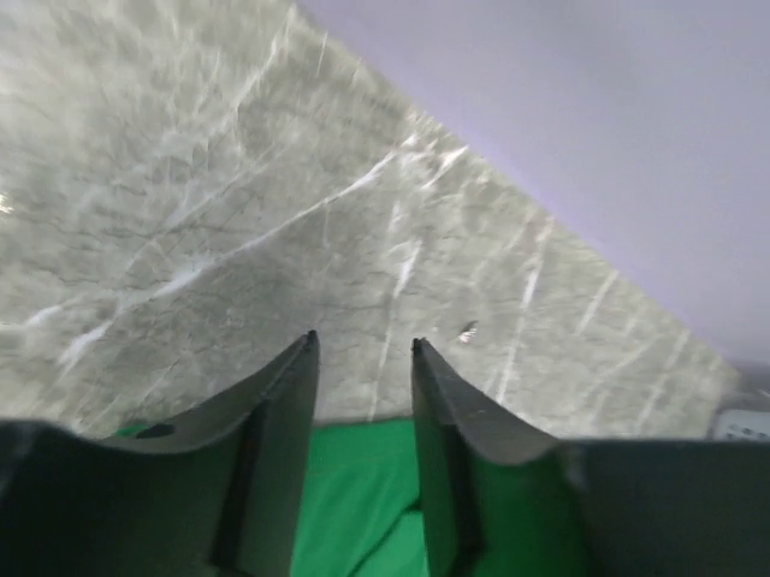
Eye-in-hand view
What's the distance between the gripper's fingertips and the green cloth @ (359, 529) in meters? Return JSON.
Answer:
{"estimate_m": 0.149}
